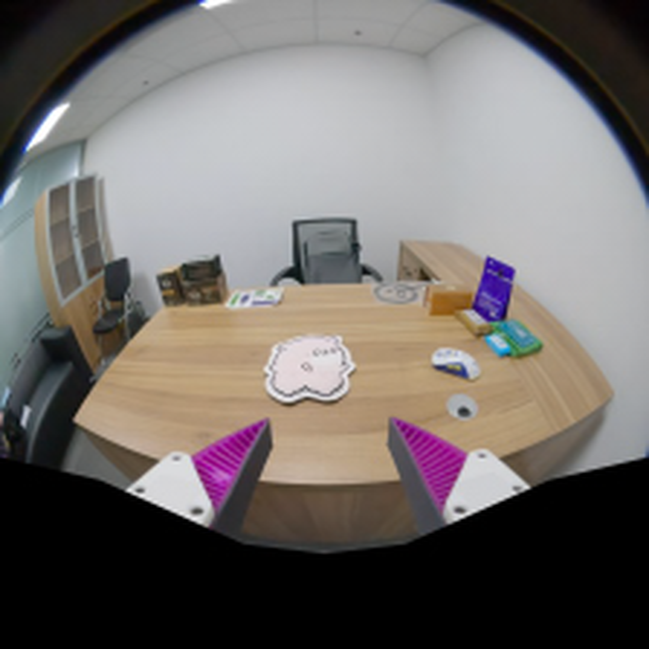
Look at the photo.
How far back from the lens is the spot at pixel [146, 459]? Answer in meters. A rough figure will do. It's about 0.34 meters away.
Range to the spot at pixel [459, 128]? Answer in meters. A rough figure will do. Its depth is about 1.16 meters.
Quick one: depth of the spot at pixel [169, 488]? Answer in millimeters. Around 66 millimeters.
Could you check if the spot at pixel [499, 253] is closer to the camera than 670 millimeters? No.
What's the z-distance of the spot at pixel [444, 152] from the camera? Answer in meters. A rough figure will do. 1.51 meters or so.
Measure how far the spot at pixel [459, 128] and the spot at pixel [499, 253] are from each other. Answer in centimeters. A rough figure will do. That's roughly 98 centimeters.
